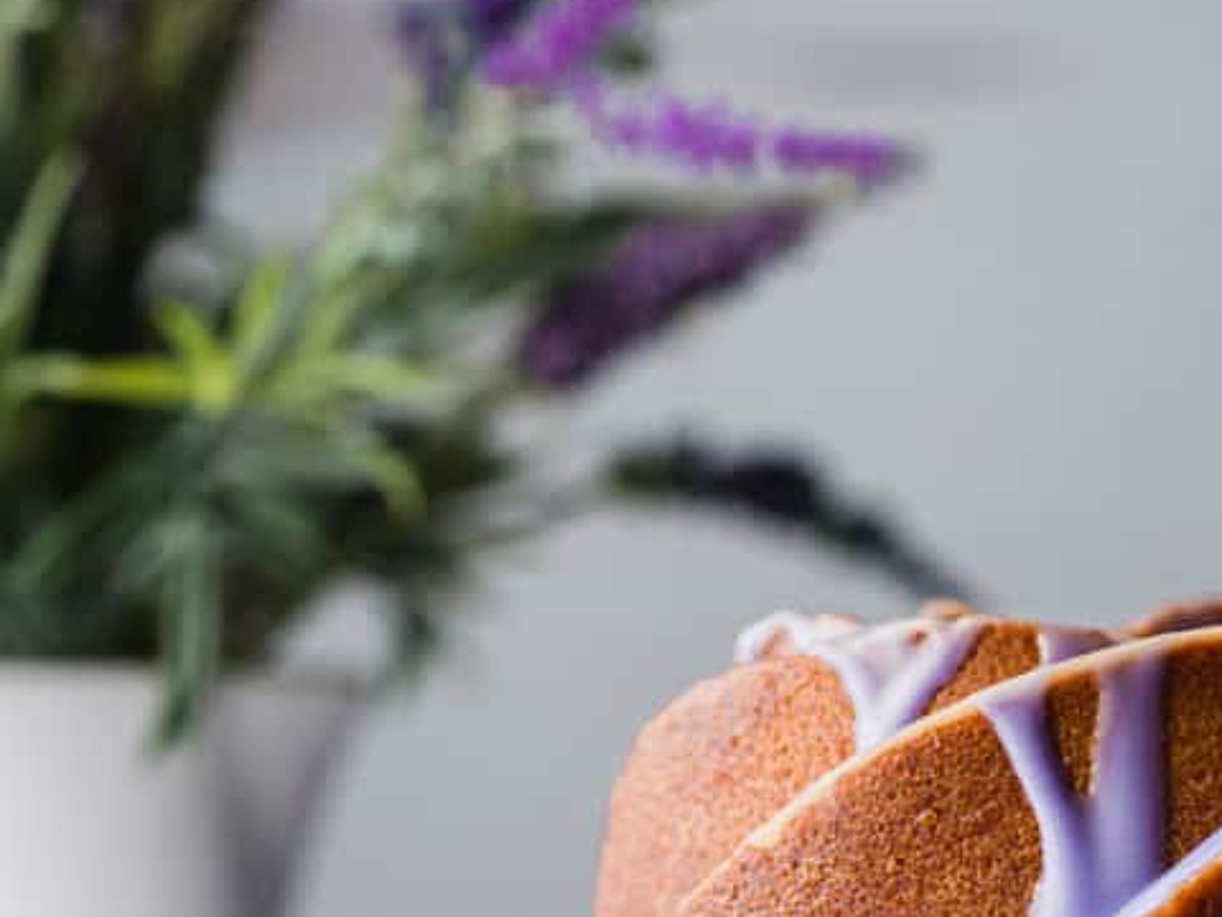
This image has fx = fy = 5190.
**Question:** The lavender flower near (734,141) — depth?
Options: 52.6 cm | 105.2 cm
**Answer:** 105.2 cm

